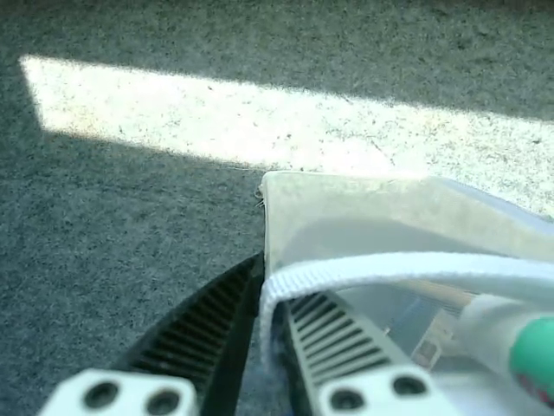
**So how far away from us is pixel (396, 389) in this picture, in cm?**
About 7.6 centimeters

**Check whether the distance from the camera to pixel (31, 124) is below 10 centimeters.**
No

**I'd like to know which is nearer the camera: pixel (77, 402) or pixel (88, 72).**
Pixel (77, 402)

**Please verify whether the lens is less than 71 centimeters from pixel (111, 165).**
Yes

